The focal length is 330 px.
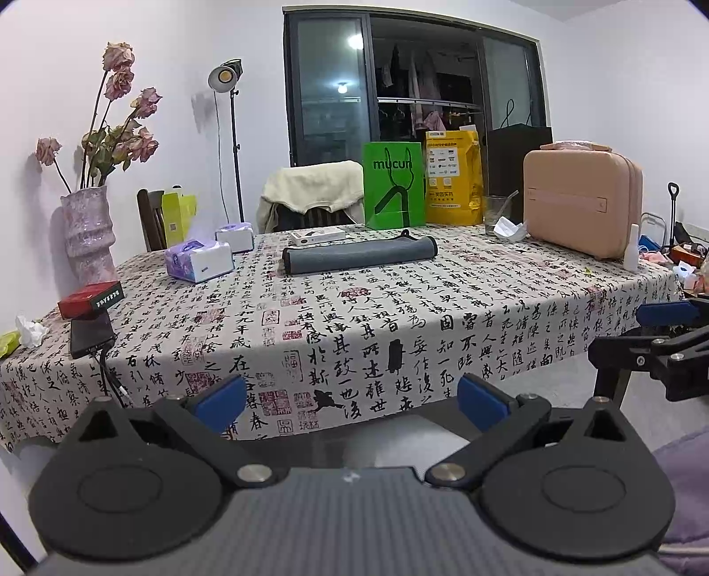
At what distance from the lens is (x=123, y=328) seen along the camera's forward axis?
401 mm

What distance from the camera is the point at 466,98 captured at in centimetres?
349.6

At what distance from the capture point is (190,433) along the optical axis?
0.07m

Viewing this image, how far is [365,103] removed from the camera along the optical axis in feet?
7.35

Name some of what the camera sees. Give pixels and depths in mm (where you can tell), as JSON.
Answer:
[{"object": "worktop", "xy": [399, 319], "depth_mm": 383}, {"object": "pink case", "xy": [583, 202], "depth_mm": 569}, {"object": "dark-framed sliding window", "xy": [332, 81]}, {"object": "folded grey towel", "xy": [360, 256], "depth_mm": 599}, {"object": "chair", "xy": [310, 195], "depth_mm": 1722}, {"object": "desk", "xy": [443, 310], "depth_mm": 398}]

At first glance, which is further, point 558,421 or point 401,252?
point 401,252

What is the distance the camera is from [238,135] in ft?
6.28

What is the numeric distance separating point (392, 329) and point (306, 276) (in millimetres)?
247

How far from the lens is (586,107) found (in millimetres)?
2166

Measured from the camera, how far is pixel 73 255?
1.782 ft

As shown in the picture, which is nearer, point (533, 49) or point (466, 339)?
point (466, 339)

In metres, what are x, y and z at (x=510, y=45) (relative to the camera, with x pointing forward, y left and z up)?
(2.170, -1.461, 2.310)

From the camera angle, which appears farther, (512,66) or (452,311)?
(512,66)

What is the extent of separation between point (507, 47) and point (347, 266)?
121.52 inches

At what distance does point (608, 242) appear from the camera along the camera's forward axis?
532 millimetres

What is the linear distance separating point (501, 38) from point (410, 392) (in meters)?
3.28

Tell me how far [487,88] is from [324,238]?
98.53 inches

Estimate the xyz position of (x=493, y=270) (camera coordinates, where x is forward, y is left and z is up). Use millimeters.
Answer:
(539, -243, 41)
